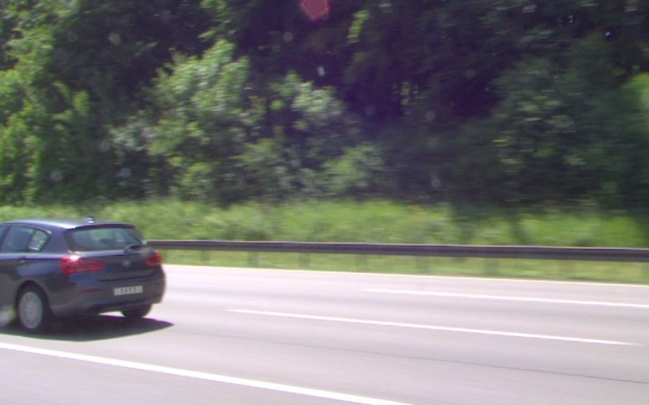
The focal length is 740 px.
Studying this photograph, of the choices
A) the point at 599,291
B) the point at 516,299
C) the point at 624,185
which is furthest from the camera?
the point at 624,185

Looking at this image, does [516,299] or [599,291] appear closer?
[516,299]

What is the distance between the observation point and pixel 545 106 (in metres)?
23.6

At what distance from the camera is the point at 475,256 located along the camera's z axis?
1882cm

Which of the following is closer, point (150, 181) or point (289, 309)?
point (289, 309)

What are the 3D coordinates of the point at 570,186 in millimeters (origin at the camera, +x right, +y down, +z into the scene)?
(7705, -483, 22633)

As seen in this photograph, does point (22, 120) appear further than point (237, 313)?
Yes

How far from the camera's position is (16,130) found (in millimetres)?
40504

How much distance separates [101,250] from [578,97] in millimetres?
18668

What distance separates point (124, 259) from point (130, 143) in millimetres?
26186

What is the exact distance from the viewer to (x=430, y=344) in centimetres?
838

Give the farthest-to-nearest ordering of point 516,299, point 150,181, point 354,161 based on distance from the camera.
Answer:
point 150,181, point 354,161, point 516,299

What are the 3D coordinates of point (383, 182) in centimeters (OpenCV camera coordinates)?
(219, -69, 2709)

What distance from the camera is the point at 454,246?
22791 mm

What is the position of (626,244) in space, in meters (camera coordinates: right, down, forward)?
(8.34, 1.13, 19.83)

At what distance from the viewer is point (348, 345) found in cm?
833

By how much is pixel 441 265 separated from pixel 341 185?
6849 millimetres

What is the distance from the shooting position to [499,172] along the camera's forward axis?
2415cm

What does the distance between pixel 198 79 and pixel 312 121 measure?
673 cm

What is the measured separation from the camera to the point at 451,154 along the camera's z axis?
26308 mm

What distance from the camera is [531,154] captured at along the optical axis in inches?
938

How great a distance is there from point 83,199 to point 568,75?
2305cm

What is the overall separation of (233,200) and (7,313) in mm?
20962
